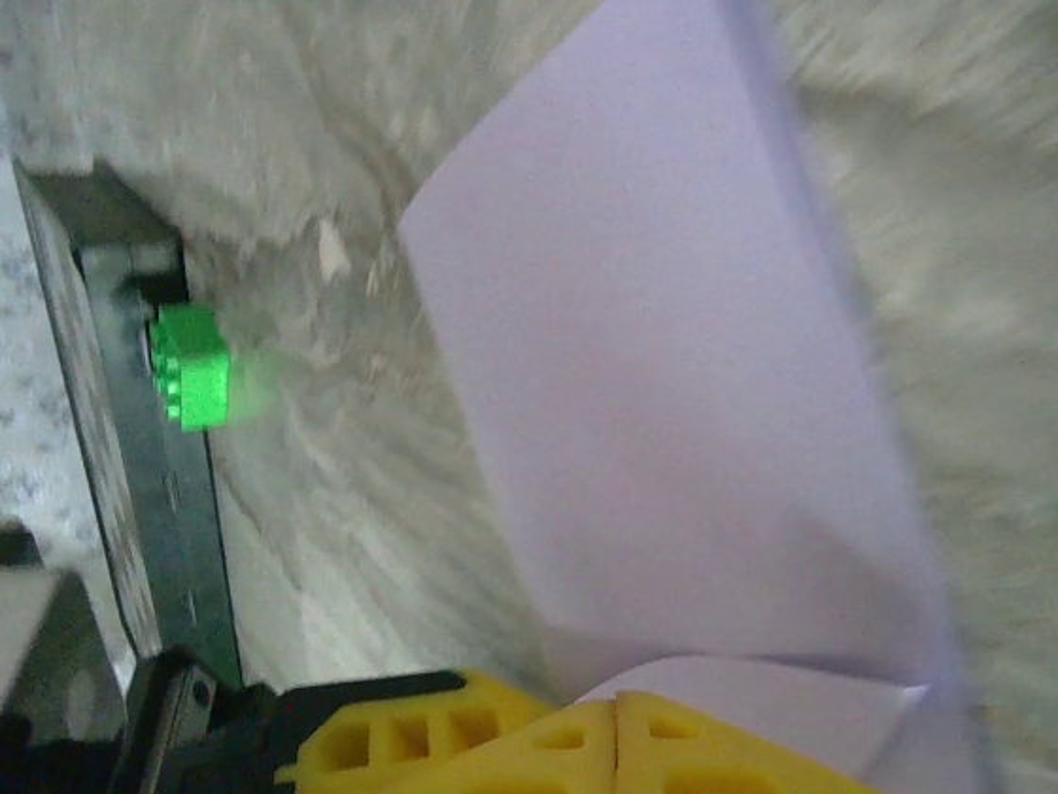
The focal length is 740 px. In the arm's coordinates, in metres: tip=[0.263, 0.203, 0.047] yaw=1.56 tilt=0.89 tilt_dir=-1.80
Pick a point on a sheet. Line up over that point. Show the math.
Sheet: pixel (662, 416)
Going straight down, the gripper lands at: (784, 641)
Offset right in the picture ≈ -0.025 m
Offset up in the picture ≈ 0.032 m
Picture right, in the arm's axes = (cos(yaw), sin(yaw)) = (cos(1.56), sin(1.56)) = (0.011, 1.000)
Picture up, in the arm's axes = (-sin(yaw), cos(yaw)) = (-1.000, 0.011)
Move = offset right × picture right + offset up × picture up = -0.025 × (0.011, 1.000) + 0.032 × (-1.000, 0.011) = (-0.032, -0.025) m
New position = tip + move = (0.263, 0.203) + (-0.032, -0.025) = (0.231, 0.178) m
Distance to move = √((-0.032)² + (-0.025)²) = 0.041 m
Lined up already (within 0.02 m)? 0.041 ≥ 0.02, so no
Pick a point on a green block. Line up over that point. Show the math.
Green block: pixel (189, 365)
Going straight down, the gripper lands at: (784, 641)
Offset right in the picture ≈ -0.297 m
Offset up in the picture ≈ 0.015 m
Picture right, in the arm's axes = (cos(yaw), sin(yaw)) = (cos(1.56), sin(1.56)) = (0.011, 1.000)
Picture up, in the arm's axes = (-sin(yaw), cos(yaw)) = (-1.000, 0.011)
Move = offset right × picture right + offset up × picture up = -0.297 × (0.011, 1.000) + 0.015 × (-1.000, 0.011) = (-0.018, -0.297) m
New position = tip + move = (0.263, 0.203) + (-0.018, -0.297) = (0.245, -0.094) m
Distance to move = √((-0.018)² + (-0.297)²) = 0.298 m
Lined up already (within 0.02 m)? 0.298 ≥ 0.02, so no
